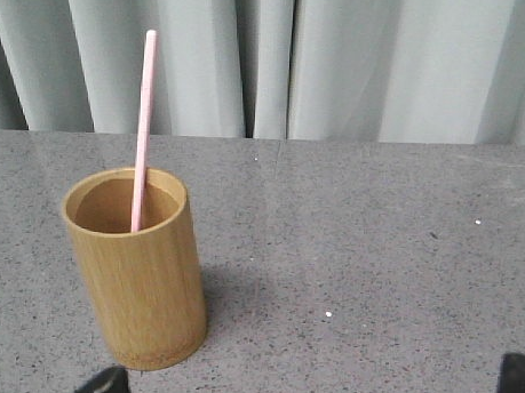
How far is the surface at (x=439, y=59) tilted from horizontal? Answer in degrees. 90°
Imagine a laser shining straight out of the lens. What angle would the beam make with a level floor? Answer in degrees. 34°
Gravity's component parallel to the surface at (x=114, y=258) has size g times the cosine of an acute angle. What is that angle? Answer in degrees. 3°
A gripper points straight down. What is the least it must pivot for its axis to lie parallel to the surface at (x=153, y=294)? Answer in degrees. 1°
